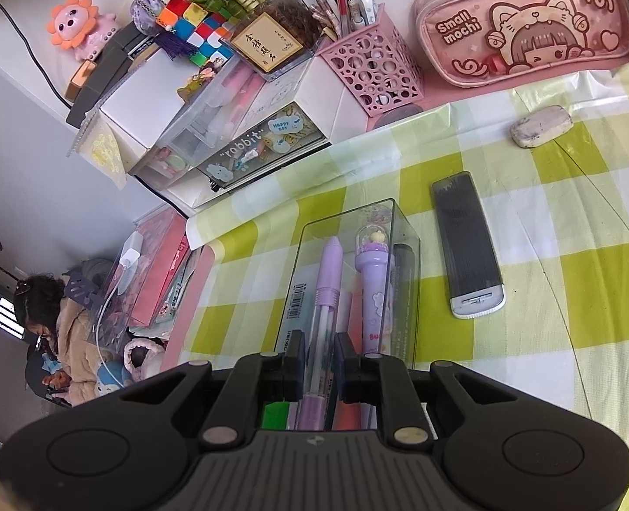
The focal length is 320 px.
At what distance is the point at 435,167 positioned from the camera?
24.0 centimetres

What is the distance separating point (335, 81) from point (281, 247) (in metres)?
0.177

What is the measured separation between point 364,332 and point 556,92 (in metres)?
0.237

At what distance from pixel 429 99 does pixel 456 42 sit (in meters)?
0.077

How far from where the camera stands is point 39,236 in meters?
1.010

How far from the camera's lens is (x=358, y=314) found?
169 mm

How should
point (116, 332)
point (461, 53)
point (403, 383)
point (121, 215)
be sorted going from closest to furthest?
point (403, 383)
point (461, 53)
point (116, 332)
point (121, 215)

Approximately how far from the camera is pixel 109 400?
0.060m

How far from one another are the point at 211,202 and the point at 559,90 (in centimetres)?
38.5

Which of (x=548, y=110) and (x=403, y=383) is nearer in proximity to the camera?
(x=403, y=383)

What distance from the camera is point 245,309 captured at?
29.7 centimetres

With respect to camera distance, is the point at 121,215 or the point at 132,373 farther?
the point at 121,215

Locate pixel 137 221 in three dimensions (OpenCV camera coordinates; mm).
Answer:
(-434, -85, 711)

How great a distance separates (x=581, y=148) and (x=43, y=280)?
1.396 meters

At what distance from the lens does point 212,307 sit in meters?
0.335

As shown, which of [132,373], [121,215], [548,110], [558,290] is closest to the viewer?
[558,290]

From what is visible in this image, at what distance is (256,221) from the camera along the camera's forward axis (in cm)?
34.8

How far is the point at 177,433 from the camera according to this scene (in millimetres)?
54

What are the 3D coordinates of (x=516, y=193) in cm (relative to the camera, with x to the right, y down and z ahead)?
(13.3, -4.1, 18.1)

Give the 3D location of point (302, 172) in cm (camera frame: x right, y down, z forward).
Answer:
(-1.1, -7.5, 28.5)

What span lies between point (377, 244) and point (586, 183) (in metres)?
0.146

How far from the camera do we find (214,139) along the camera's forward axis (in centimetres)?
28.0

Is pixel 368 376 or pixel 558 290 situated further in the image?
pixel 558 290
